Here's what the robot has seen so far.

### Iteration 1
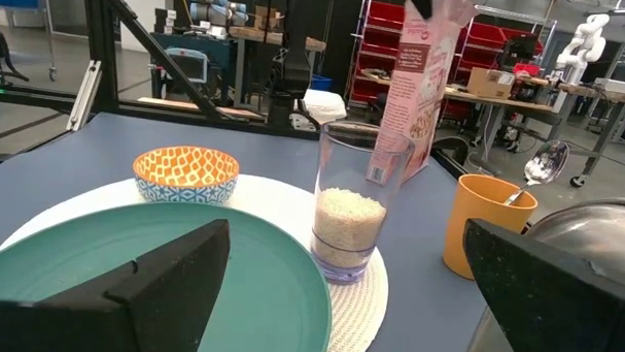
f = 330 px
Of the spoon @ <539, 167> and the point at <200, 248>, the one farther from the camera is the spoon @ <539, 167>.
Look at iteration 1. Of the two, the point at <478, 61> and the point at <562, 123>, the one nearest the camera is the point at <562, 123>.

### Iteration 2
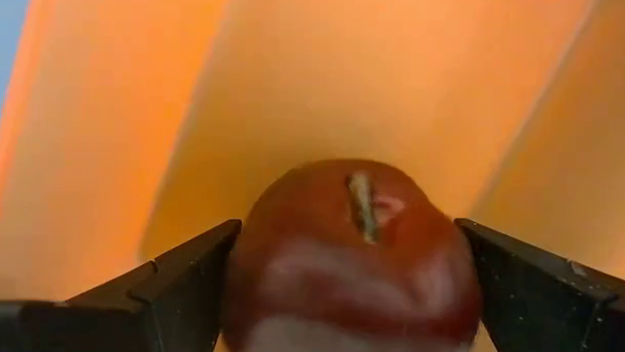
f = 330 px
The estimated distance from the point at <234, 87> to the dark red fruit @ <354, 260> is 61 millimeters.

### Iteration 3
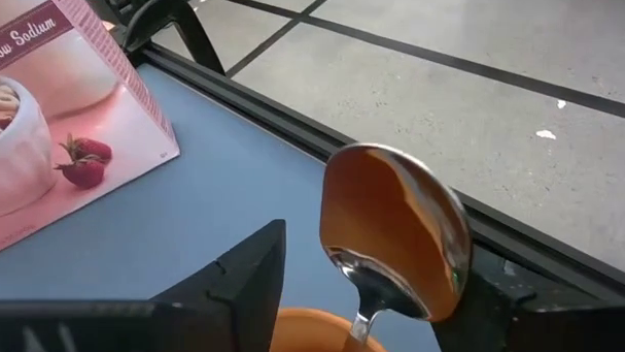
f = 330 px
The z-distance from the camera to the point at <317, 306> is 199 millimeters.
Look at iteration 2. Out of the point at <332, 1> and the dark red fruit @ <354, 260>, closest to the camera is the dark red fruit @ <354, 260>.
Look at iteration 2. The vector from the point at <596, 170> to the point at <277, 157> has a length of 99 millimeters.
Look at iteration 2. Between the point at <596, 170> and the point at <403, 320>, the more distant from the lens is the point at <596, 170>.
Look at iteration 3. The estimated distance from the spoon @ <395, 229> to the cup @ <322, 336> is 46 millimeters.
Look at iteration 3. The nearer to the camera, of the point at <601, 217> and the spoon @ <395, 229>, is the spoon @ <395, 229>.
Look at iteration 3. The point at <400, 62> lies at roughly 1587 millimeters from the camera.
